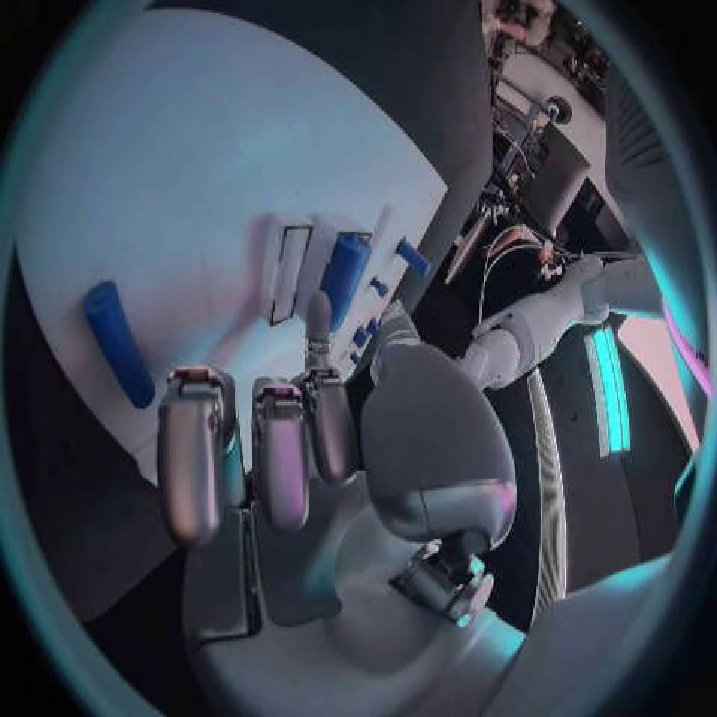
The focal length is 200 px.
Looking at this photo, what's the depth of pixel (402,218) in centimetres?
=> 19.4 centimetres
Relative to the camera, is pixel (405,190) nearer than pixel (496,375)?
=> yes
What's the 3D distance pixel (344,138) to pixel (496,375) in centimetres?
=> 35.3 centimetres
